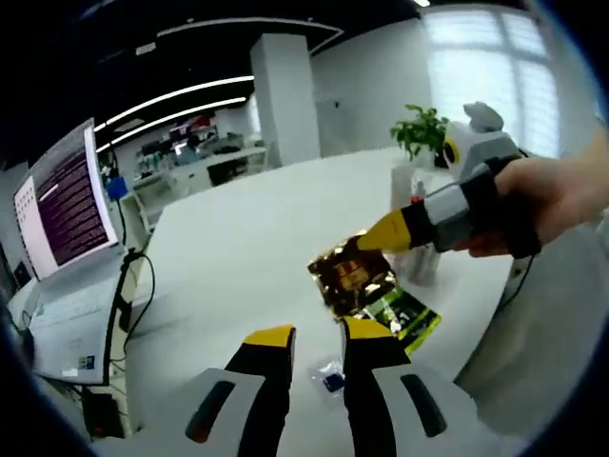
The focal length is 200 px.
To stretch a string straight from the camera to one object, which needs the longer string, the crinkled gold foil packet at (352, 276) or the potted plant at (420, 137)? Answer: The potted plant
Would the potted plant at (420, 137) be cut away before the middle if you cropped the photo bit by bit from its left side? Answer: No
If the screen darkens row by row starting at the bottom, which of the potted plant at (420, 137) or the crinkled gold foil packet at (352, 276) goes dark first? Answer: The crinkled gold foil packet
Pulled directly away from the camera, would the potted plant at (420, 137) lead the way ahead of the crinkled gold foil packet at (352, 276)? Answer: Yes
